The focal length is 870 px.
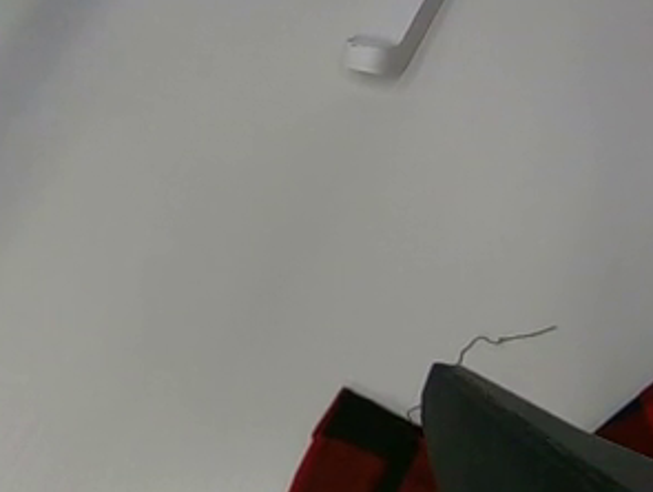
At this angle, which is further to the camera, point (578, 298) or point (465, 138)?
point (465, 138)

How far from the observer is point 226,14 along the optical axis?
1.881 ft

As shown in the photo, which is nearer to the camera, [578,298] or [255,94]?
[578,298]

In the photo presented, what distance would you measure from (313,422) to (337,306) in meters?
0.06

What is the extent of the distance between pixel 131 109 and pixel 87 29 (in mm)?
89

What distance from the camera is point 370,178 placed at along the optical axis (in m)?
0.49

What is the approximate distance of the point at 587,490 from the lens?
0.309ft

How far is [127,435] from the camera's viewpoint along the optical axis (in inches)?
18.07

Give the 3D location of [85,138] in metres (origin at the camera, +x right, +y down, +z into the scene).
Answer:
(-0.160, -0.071, 0.560)

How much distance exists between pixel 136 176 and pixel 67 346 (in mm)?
116

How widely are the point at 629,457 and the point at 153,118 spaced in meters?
0.48

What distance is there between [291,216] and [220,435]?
0.423 feet

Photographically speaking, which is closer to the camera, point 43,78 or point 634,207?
point 634,207

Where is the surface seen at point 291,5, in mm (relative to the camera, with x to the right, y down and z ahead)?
(-24, -153, 561)

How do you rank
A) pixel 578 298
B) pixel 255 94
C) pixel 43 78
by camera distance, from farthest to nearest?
pixel 43 78
pixel 255 94
pixel 578 298

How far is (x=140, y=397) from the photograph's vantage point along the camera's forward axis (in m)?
0.47

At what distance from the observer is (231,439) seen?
44.4 cm

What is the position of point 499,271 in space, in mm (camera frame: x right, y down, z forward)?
(84, 13, 448)

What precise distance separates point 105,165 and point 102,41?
105mm

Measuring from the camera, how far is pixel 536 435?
4.37 inches

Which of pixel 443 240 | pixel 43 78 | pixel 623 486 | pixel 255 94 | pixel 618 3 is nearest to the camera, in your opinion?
pixel 623 486

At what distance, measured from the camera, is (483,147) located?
48.1 cm

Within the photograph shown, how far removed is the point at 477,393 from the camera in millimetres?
130
